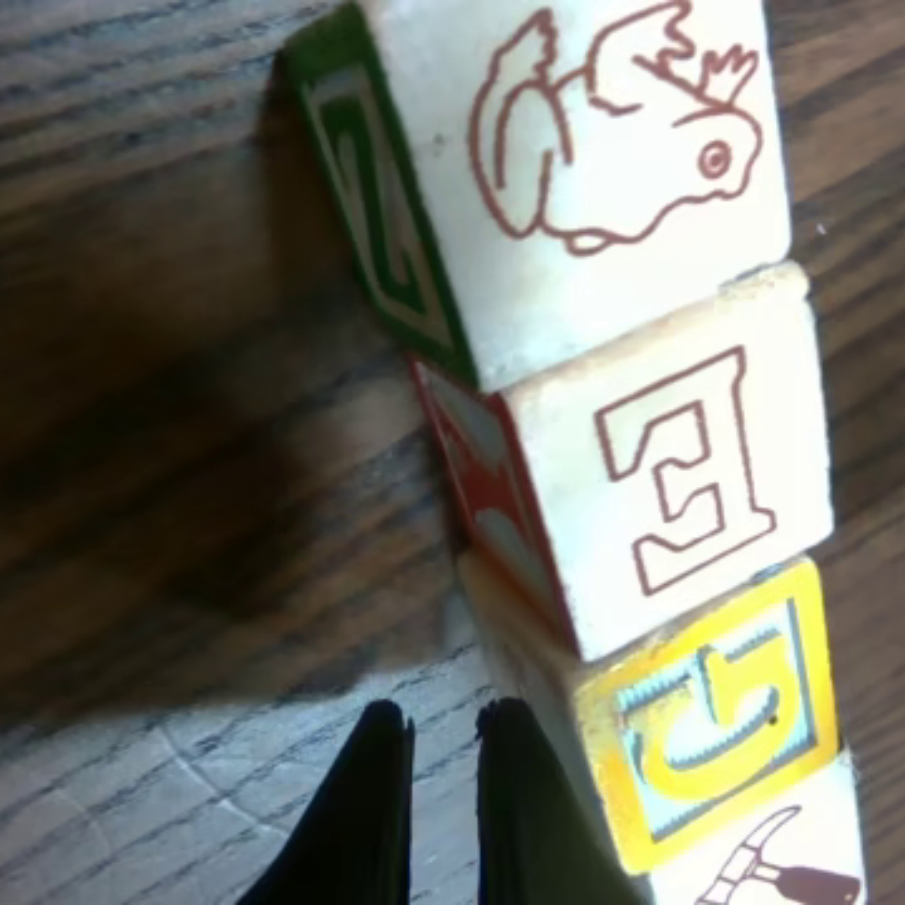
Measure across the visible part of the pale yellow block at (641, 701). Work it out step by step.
True size ≈ 3.2 cm
Opposite edges: (539, 714), (831, 678)
Apparent size = √((831 - 539)² + (714 - 678)²) = 294 px
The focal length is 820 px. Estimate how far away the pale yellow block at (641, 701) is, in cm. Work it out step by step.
Distance = focal length × true size / apparent size = 820 × 3.2 / 294 = 8.9 cm
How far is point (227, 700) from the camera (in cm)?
10.0
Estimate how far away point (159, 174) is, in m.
0.078
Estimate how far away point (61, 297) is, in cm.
7.9
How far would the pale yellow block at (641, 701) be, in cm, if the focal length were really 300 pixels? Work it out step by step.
Distance = focal length × true size / apparent size = 300 × 3.2 / 294 = 3.3 cm
